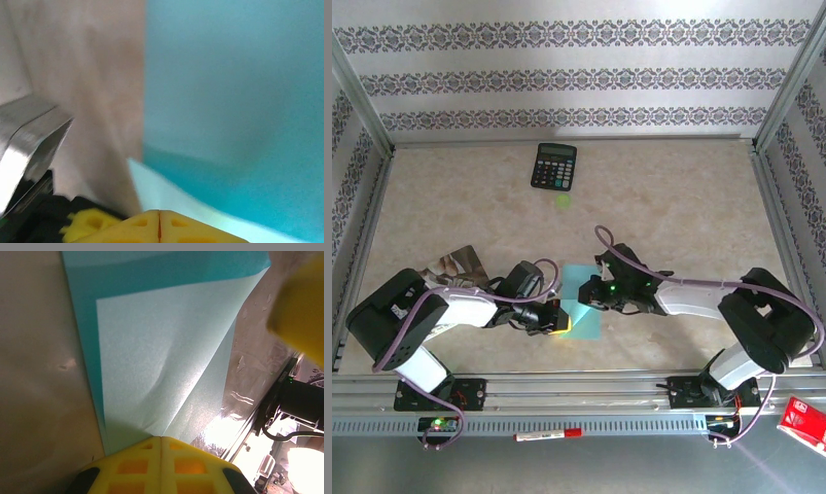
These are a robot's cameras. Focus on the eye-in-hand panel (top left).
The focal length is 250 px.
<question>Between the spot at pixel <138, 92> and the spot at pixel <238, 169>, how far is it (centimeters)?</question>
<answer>6.6 cm</answer>
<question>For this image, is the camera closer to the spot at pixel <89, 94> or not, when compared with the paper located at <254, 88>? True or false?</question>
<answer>False</answer>
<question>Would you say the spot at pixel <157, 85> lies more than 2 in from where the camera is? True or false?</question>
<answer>True</answer>
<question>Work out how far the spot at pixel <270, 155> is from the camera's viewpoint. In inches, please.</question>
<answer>3.6 in</answer>
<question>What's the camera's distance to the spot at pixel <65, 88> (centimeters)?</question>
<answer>19.3 cm</answer>
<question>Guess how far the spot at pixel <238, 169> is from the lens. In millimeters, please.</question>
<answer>101 mm</answer>
